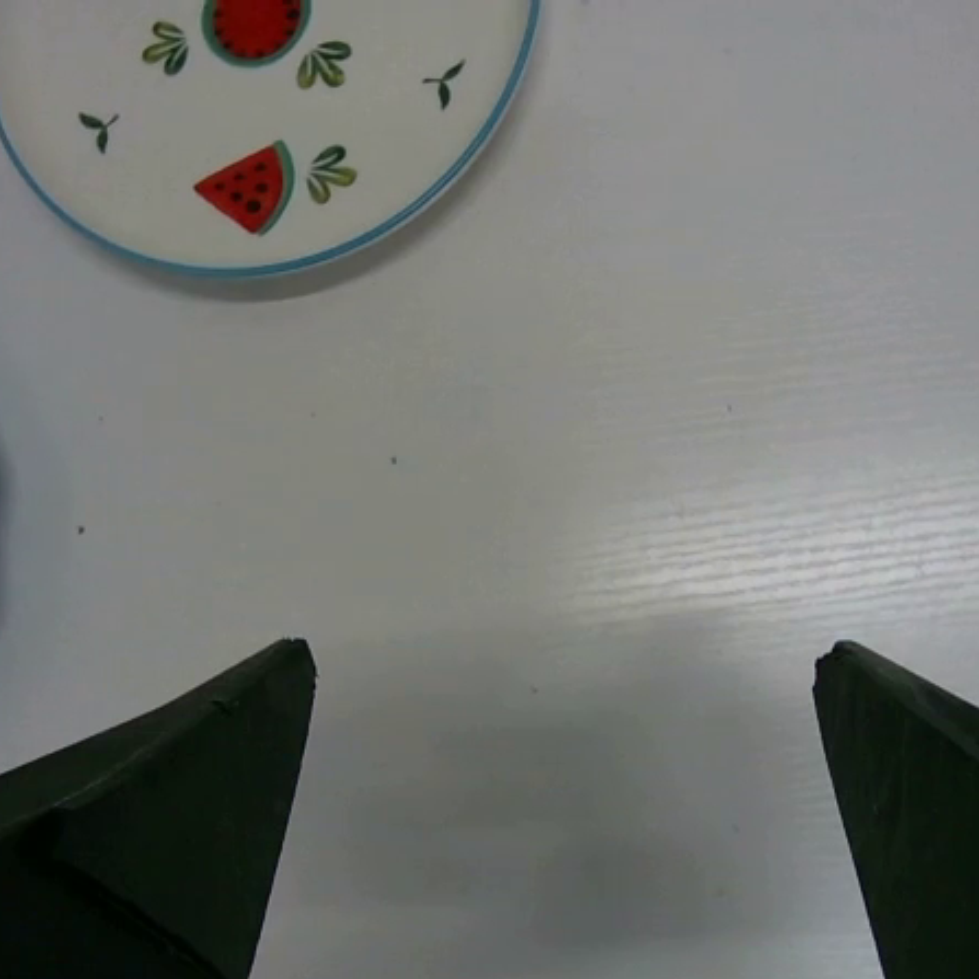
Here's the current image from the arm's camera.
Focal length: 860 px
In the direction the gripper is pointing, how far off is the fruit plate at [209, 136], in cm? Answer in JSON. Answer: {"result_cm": 23.8}
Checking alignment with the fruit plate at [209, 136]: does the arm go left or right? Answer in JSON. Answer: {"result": "left"}
